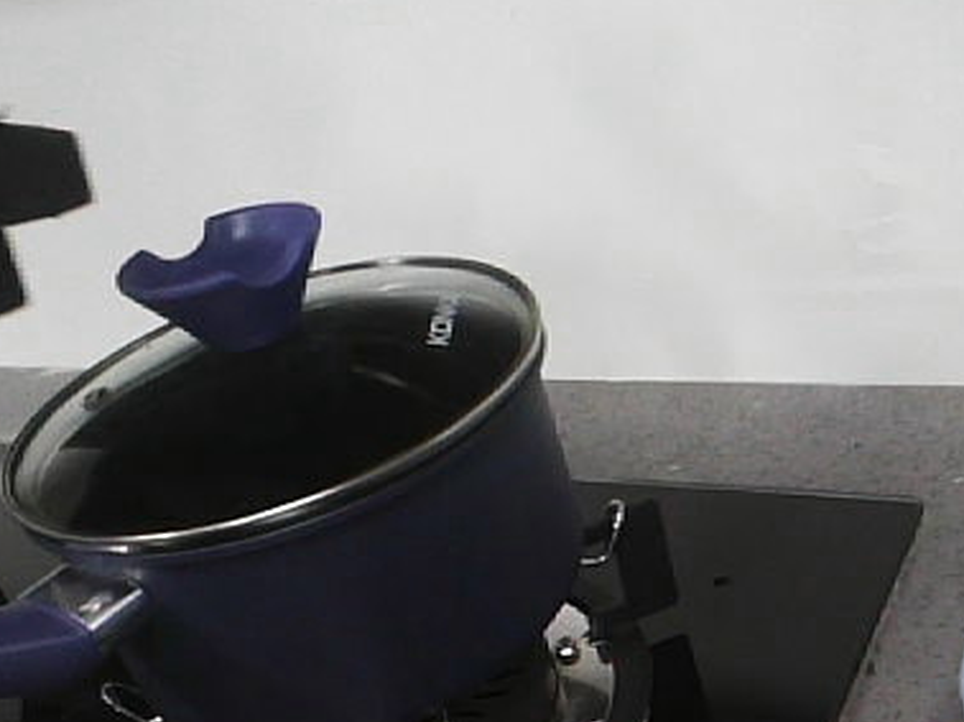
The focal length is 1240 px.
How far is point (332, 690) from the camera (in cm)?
35.6
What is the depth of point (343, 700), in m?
0.358
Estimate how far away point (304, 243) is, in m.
0.371
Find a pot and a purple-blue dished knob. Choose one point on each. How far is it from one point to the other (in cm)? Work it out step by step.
Pot: pixel (297, 498), depth ≈ 32.5 cm
Purple-blue dished knob: pixel (235, 294), depth ≈ 36.2 cm
Offset in the image plane ≈ 6.6 cm
Depth offset = 36.2 − 32.5 = 3.7 cm
Distance = √(offset in the image plane² + depth offset²) = √(6.6² + 3.7²) = 7.6 cm
